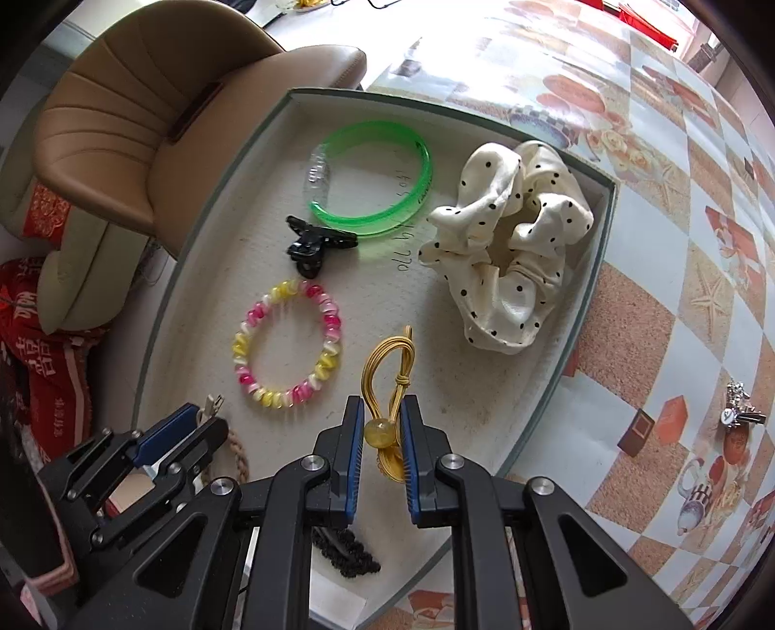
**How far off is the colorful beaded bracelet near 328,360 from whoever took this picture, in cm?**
15

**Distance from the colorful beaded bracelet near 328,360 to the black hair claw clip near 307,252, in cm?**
6

